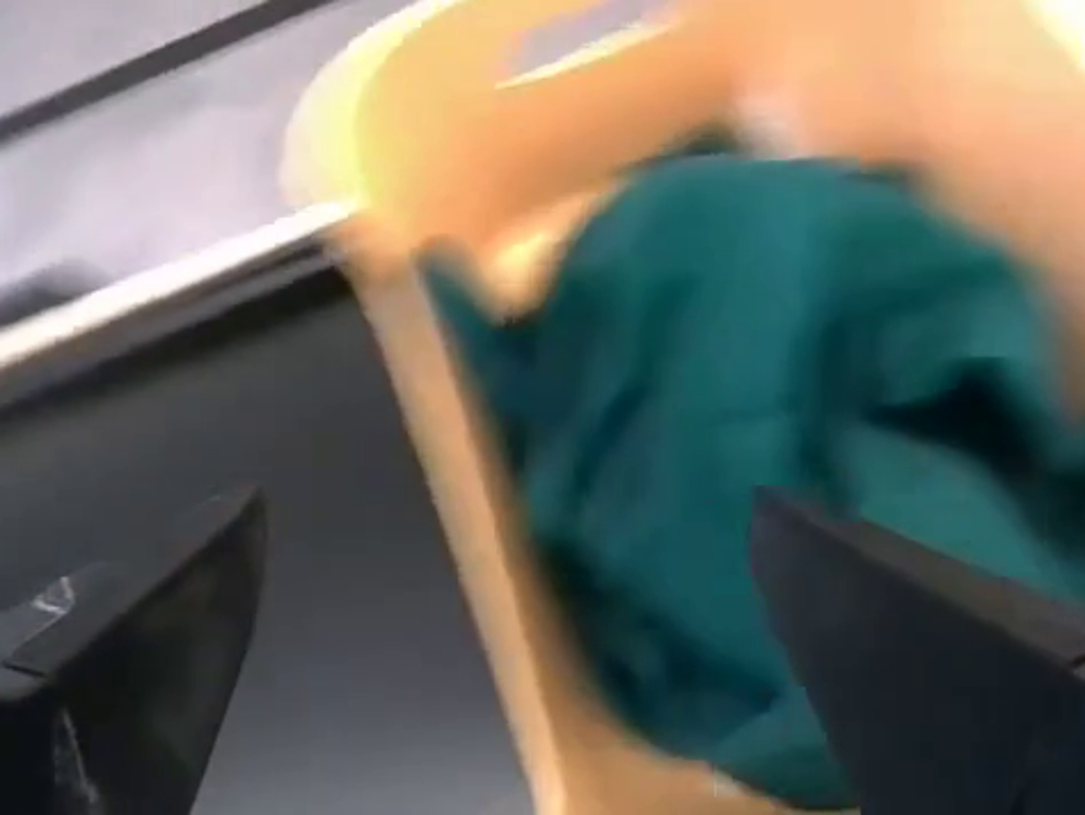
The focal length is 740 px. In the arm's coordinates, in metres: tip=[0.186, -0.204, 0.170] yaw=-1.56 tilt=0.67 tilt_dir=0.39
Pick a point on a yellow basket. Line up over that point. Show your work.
Yellow basket: at (990, 85)
Where the gripper would land: (597, 562)
Error right in the image: about 0.119 m
Error up in the image: about 0.138 m
Image right, in the arm's axes = (cos(yaw), sin(yaw)) = (cos(-1.56), sin(-1.56)) = (0.011, -1.000)
Image up, in the arm's axes = (-sin(yaw), cos(yaw)) = (1.000, 0.011)
Move = error right * image right + error up * image up = 0.119 * (0.011, -1.000) + 0.138 * (1.000, 0.011) = (0.139, -0.117) m
New position = tip + move = (0.186, -0.204) + (0.139, -0.117) = (0.325, -0.321) m
Distance to move = sqrt(0.139^2 + (-0.117)^2) = 0.182 m
Lined up to begin with (within 0.02 m)? 0.182 >= 0.02, so no
